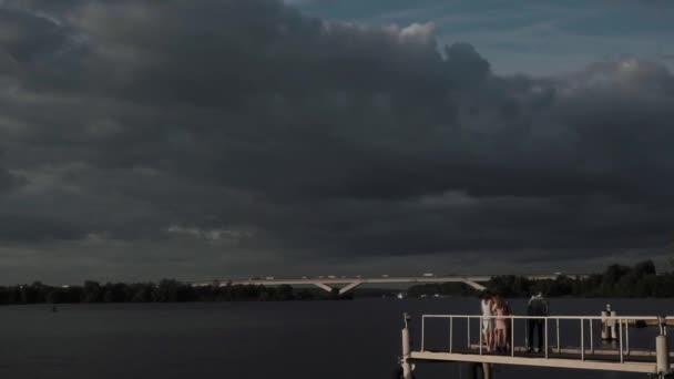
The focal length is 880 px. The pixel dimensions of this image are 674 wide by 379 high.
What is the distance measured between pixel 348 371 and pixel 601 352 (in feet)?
98.3

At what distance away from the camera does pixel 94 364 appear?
68.4m

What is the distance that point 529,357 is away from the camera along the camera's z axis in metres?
28.5

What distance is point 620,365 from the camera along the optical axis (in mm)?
25625

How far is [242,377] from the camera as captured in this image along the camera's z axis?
56.2m

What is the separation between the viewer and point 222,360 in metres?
67.8

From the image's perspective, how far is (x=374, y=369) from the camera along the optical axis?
5819cm

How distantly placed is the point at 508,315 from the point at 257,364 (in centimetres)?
3673

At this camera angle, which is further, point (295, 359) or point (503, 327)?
point (295, 359)

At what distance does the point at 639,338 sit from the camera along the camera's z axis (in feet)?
252

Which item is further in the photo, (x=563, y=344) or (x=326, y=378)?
(x=563, y=344)

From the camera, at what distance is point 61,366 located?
6744 centimetres

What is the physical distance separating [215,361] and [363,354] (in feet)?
38.5

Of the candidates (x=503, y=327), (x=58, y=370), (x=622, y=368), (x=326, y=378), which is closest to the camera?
(x=622, y=368)

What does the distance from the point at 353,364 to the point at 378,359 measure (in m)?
3.52

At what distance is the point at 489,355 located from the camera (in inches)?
1168

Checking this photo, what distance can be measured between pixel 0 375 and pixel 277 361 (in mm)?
19539

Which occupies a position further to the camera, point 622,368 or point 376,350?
point 376,350

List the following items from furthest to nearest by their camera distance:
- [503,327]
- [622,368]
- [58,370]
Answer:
1. [58,370]
2. [503,327]
3. [622,368]

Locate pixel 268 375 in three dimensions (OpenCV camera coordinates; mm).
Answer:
(-4412, 12016, 57250)

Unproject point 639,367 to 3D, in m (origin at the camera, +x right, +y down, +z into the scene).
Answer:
(8.60, 5.07, 25.19)

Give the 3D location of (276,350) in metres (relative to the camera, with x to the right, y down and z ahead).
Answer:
(-5.22, 13.93, 76.38)

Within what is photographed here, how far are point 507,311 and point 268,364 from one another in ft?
118
